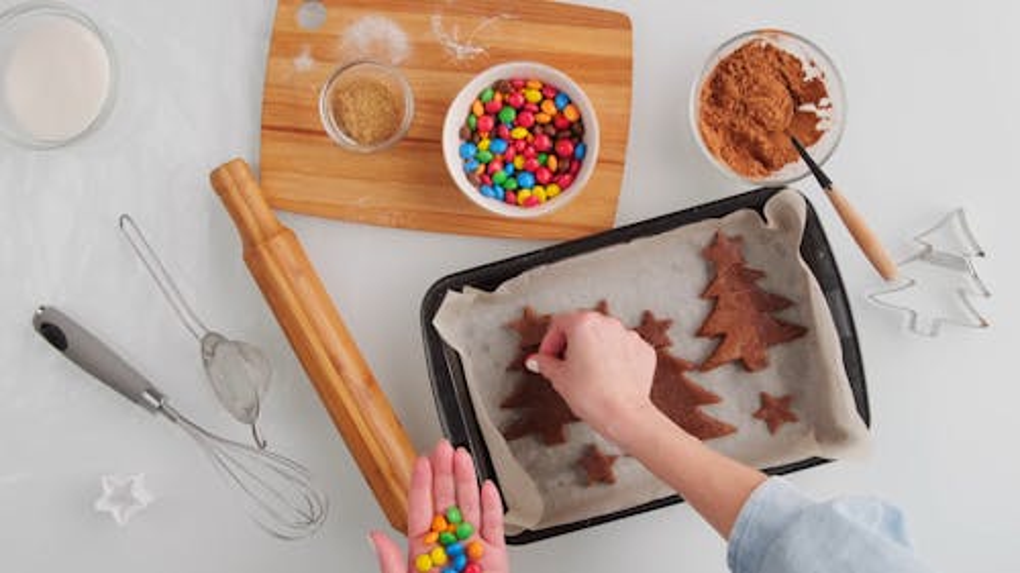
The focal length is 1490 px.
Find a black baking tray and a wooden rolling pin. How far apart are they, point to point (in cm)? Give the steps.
Black baking tray: pixel (508, 270), depth ≈ 126.6 cm
Wooden rolling pin: pixel (321, 343), depth ≈ 124.7 cm
Offset across the image ≈ 16.9 cm
Depth offset = 126.6 − 124.7 = 1.9 cm
Distance = √(offset across the image² + depth offset²) = √(16.9² + 1.9²) = 17.0 cm
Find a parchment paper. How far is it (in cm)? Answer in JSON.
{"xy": [680, 300], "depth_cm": 126.3}
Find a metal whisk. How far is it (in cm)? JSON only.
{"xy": [231, 459], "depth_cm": 130.2}
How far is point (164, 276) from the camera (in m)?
1.308
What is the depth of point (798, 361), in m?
1.256
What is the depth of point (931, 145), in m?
1.293
